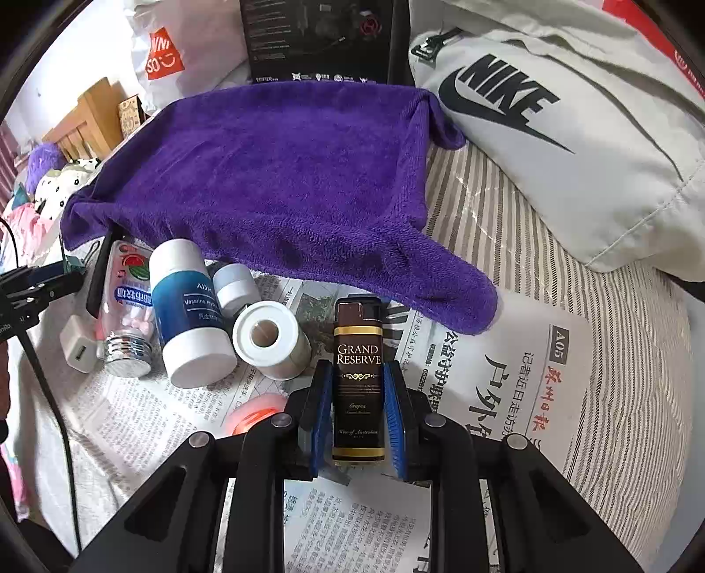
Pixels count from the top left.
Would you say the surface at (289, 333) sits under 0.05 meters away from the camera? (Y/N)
N
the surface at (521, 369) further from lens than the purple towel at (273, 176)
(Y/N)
N
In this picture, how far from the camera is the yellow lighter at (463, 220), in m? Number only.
not in the image
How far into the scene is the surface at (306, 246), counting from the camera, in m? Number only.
0.125
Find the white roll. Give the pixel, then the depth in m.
(268, 339), 0.112 meters
